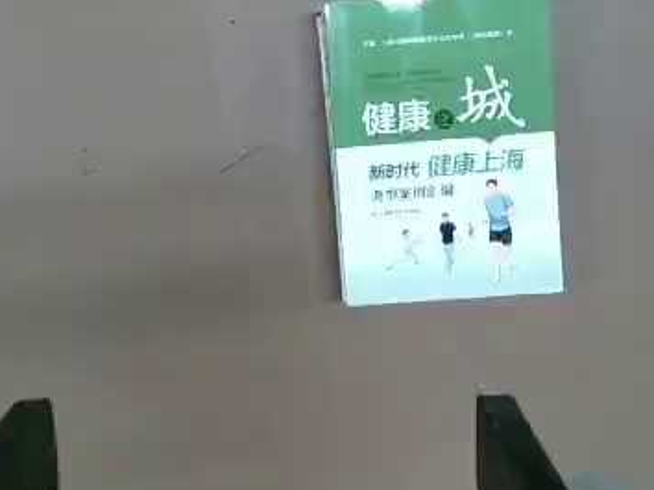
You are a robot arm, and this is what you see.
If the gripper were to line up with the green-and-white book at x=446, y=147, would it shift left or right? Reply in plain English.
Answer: Looks like right.
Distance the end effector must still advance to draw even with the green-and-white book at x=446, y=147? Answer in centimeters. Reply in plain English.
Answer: Looks like 40.7 centimetres.
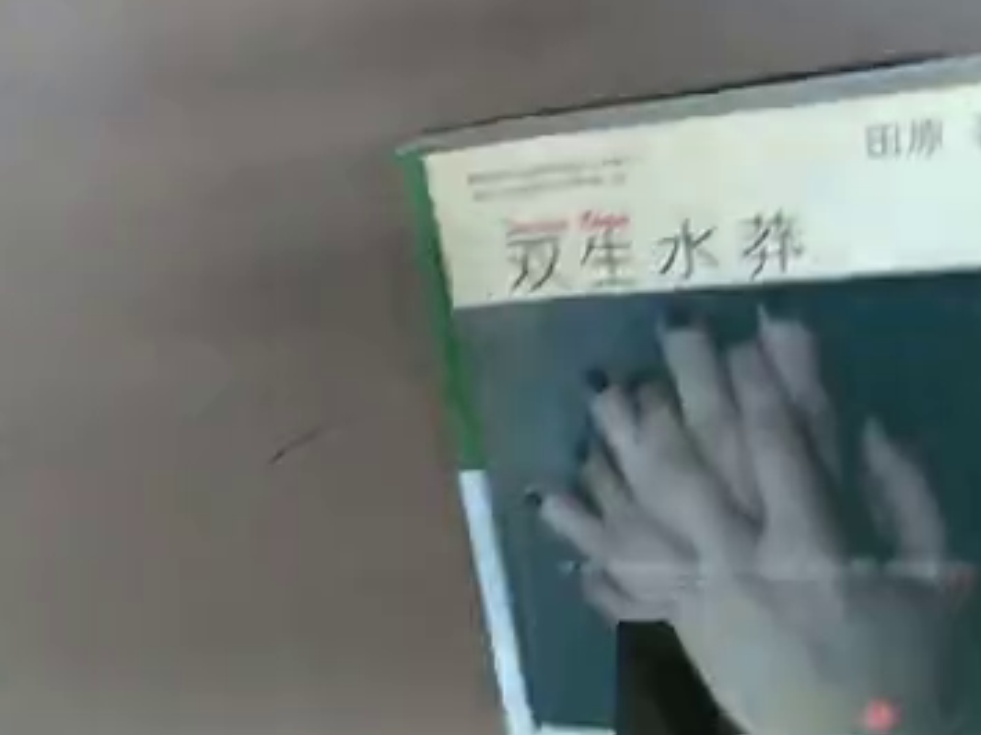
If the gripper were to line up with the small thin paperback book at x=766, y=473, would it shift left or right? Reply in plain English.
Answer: Looks like right.
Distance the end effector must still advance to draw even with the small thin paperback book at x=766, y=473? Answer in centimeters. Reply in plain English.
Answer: Looks like 17.0 centimetres.
